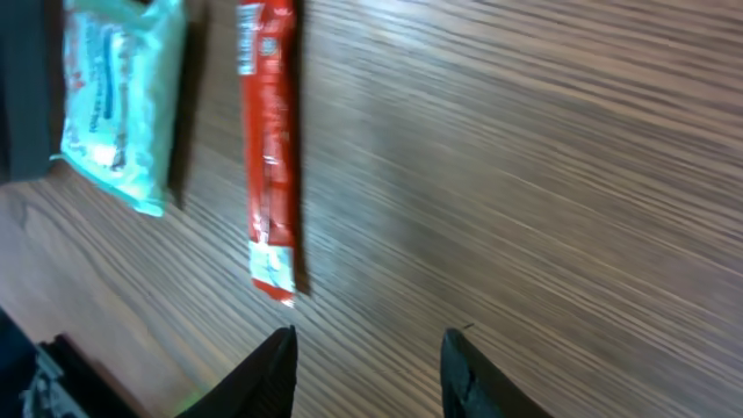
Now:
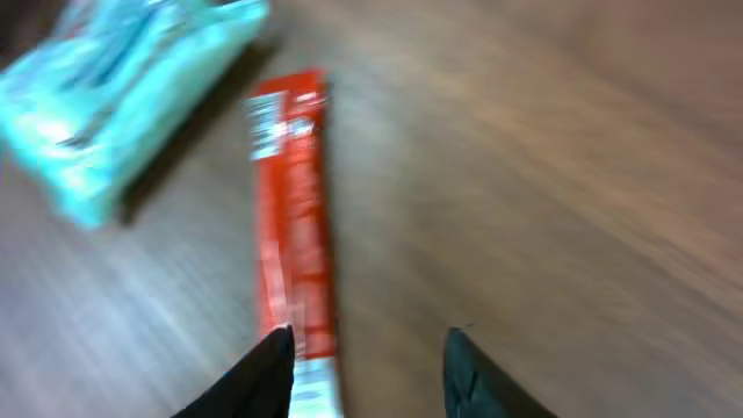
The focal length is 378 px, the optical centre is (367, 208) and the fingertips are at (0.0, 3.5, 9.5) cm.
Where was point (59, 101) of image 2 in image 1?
[96, 138]
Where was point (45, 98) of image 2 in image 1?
[88, 139]
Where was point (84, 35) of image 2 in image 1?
[84, 83]
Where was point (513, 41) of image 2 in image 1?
out of view
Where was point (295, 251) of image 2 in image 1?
[265, 164]
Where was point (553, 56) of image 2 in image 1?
out of view
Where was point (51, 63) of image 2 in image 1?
[78, 113]
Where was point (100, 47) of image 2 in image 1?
[95, 86]
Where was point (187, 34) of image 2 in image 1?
[136, 49]
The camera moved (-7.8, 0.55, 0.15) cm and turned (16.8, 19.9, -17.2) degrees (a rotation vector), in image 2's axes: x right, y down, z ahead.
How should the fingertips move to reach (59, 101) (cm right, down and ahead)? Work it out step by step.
Same point in image 1: (96, 138)
Lens distortion: small
With the camera's turn undone = (96, 138) rotated by (-16.8, -19.9, 17.2) degrees = (-121, 117)
Shift in x = -121 - 59 = -180 px
Pixels from centre = -121 - 367 = -488 px
Depth = (focal length × move right - pixels from centre × move ahead) / shift = (378 × (-7.8) - (-488) × 0.15) / (-180) = (-2948.4 - (-73.2)) / (-180) = -2875.2 / (-180) = 16.0 cm
Right of the camera ≈ -13.2 cm
Down from the camera ≈ -4.6 cm
From the fingertips = (right, down, depth) - fingertips = (-13.2, -4.6, 16.0) - (0.0, 3.5, 9.5) = (-13.2, -8.1, 6.5) cm
If I closed now, would that point be between the fingertips? no
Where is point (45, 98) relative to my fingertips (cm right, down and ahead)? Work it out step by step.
Same point in image 1: (88, 139)
Lens distortion: small
With the camera's turn undone = (88, 139) rotated by (-16.8, -19.9, 17.2) degrees = (-135, 114)
Shift in x = -135 - 45 = -180 px
Pixels from centre = -135 - 367 = -502 px
Depth = (focal length × move right - pixels from centre × move ahead) / shift = (378 × (-7.8) - (-502) × 0.15) / (-180) = (-2948.4 - (-75.3)) / (-180) = -2873.1 / (-180) = 16.0 cm
Right of the camera ≈ -13.8 cm
Down from the camera ≈ -4.7 cm
From the fingertips = (right, down, depth) - fingertips = (-13.8, -4.7, 16.0) - (0.0, 3.5, 9.5) = (-13.8, -8.2, 6.5) cm
If I closed now, would that point be between the fingertips? no
